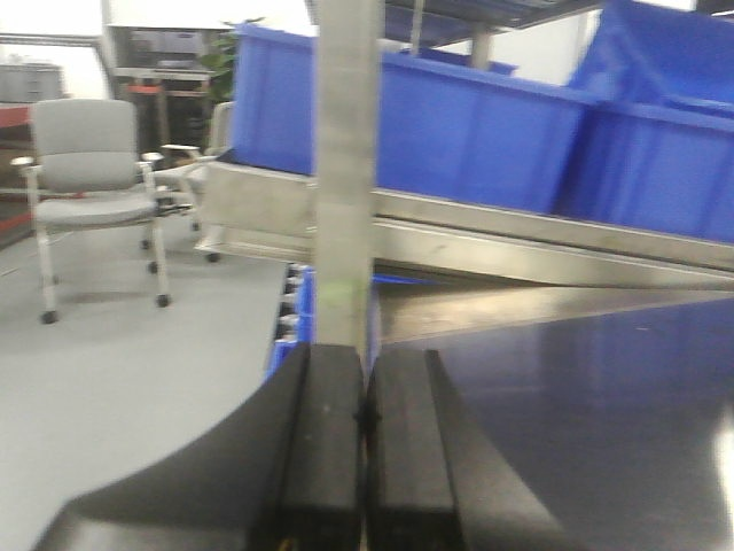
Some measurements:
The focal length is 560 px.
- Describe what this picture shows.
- A dark gripper points toward a metal post, with large plastic bins on a metal frame to the right and wheeled chairs on a grey floor to the left.
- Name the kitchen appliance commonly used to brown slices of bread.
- A toaster
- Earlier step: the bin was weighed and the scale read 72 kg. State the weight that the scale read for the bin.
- 72 kg
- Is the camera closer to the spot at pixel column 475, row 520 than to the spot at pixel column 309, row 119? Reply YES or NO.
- YES
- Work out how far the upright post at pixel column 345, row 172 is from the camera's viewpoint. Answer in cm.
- In camera coordinates, the upright post at pixel column 345, row 172 has a depth of 58.6 centimetres.
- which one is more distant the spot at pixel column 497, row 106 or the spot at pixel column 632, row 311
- Given the spot at pixel column 497, row 106 and the spot at pixel column 632, row 311, the farther one from the lens is the spot at pixel column 497, row 106.
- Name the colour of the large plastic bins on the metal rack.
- Blue
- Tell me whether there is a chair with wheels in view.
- Yes, there is
